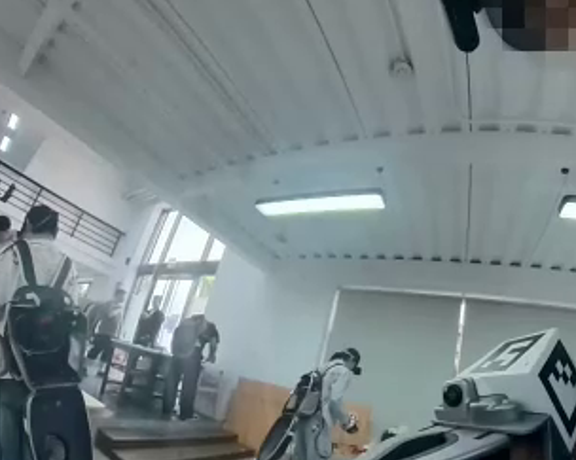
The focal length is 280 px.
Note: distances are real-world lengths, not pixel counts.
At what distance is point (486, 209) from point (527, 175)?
1.714 ft

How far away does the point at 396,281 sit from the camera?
336.3cm

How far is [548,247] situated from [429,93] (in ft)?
6.583

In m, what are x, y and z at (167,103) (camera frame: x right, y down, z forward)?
(-0.937, -1.020, 2.290)

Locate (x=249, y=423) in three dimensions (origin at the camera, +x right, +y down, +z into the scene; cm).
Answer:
(-60.2, 245.2, 318.1)

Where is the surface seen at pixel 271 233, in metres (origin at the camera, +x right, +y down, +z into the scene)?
(-0.207, 0.044, 3.794)

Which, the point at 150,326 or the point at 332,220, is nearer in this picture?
the point at 332,220

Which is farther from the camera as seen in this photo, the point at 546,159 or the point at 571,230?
the point at 571,230

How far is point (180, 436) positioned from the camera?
252.7cm

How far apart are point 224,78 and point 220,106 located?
26.1 centimetres

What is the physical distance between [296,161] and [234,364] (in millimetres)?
3032

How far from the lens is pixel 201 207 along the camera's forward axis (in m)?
3.379

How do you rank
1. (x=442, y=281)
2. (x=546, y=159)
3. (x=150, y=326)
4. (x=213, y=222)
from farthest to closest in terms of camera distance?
(x=150, y=326), (x=213, y=222), (x=442, y=281), (x=546, y=159)

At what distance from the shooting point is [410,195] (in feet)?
7.960

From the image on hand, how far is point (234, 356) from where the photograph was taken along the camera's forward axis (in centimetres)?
399.1

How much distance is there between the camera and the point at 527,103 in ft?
4.458

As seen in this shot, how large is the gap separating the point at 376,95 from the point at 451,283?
2.345 meters

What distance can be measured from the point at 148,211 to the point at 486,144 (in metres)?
7.403

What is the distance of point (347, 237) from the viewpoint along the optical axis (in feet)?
11.061

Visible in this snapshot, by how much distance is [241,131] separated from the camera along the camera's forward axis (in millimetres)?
2389

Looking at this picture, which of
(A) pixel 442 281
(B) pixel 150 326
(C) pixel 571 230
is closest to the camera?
(C) pixel 571 230

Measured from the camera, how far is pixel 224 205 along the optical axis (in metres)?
3.459

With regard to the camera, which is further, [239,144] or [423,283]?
[423,283]
